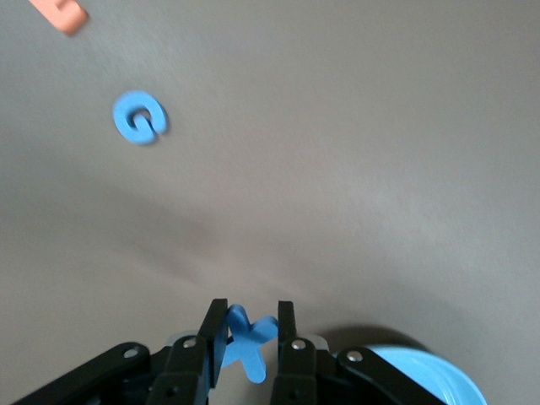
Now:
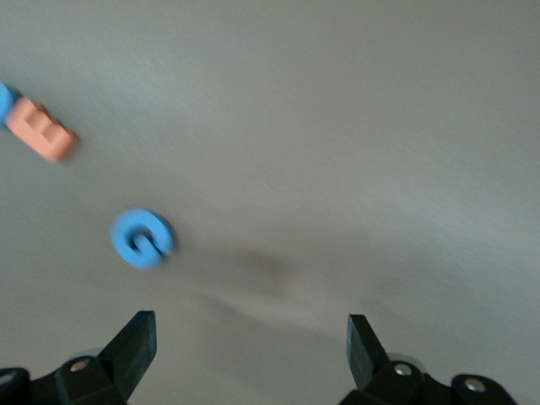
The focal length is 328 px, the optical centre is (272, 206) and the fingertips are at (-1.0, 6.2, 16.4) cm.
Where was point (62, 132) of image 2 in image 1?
[76, 7]
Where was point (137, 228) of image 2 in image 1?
[138, 109]
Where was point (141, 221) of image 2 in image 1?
[143, 103]
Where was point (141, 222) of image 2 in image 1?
[143, 104]
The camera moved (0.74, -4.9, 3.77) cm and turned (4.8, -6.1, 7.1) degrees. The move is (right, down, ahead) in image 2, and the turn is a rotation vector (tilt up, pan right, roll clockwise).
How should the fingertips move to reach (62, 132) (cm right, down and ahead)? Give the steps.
Match in image 1: (76, 7)
Lens distortion: small
Without the rotation = (76, 7) rotated by (-4.8, 6.1, -7.1) degrees = (109, 73)
Disparity in y = 73 − 132 = -59 px
Pixels from centre = 73 − 206 = -133 px
Depth = (focal length × move down − pixels from centre × move ahead) ÷ disparity = (328 × (-4.9) − (-133) × 3.77) ÷ (-59) = (-1607.2 − (-501.41)) ÷ (-59) = -1105.79 ÷ (-59) = 18.7 cm
Right of the camera ≈ -12.1 cm
Down from the camera ≈ -4.3 cm
Offset = (right, down, depth) − fingertips = (-12.1, -4.3, 18.7) − (-1.0, 6.2, 16.4) = (-11.1, -10.5, 2.3) cm
Between the fingers? no
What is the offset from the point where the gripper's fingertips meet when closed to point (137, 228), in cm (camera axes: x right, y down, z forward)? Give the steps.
Match in image 1: (138, 109)
Lens distortion: small
Without the rotation = (138, 109) rotated by (-4.8, 6.1, -7.1) degrees = (171, 155)
Disparity in y = 155 − 228 = -73 px
Pixels from centre = 155 − 206 = -51 px
Depth = (focal length × move down − pixels from centre × move ahead) ÷ disparity = (328 × (-4.9) − (-51) × 3.77) ÷ (-73) = (-1607.2 − (-192.27)) ÷ (-73) = -1414.93 ÷ (-73) = 19.4 cm
Right of the camera = (x − centre x) × depth ÷ focal length = (137 − 272) × 19.4 ÷ 328 = -8.0 cm
Down from the camera = (y − centre y) × depth ÷ focal length = (228 − 206) × 19.4 ÷ 328 = 1.3 cm
Offset = (right, down, depth) − fingertips = (-8.0, 1.3, 19.4) − (-1.0, 6.2, 16.4) = (-7.0, -4.9, 3.0) cm
Between the fingers? no
